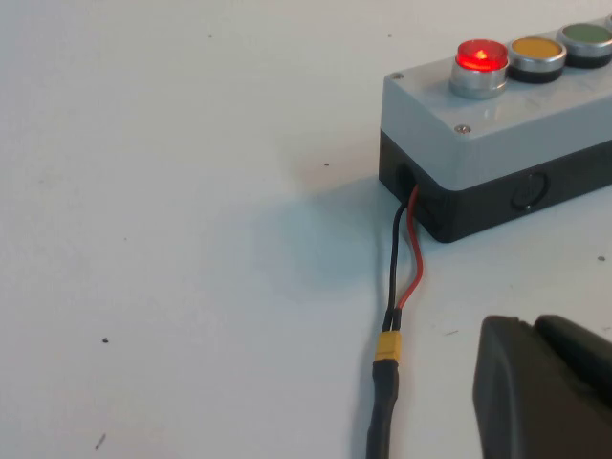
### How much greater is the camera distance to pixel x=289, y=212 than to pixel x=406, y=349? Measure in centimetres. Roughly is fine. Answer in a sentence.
Relative to pixel x=406, y=349, pixel x=289, y=212 is further back by 8 centimeters.

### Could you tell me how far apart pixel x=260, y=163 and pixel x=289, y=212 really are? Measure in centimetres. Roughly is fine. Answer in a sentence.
The direct distance between pixel x=260, y=163 and pixel x=289, y=212 works out to 5 centimeters.

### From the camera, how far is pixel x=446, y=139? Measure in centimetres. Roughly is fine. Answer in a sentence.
The picture puts pixel x=446, y=139 at a depth of 27 centimeters.

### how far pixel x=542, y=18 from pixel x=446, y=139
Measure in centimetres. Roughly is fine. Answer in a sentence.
Taking depth into account, pixel x=542, y=18 and pixel x=446, y=139 are 30 centimeters apart.

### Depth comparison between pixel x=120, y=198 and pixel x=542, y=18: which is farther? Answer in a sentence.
Between pixel x=542, y=18 and pixel x=120, y=198, the one that lies farther from the camera is pixel x=542, y=18.

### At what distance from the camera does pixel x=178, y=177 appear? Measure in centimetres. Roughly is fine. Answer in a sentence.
Looking through the camera, pixel x=178, y=177 is about 37 centimeters away.

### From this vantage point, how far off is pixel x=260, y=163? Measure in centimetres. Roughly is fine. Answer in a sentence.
Pixel x=260, y=163 has a depth from the camera of 37 centimeters.

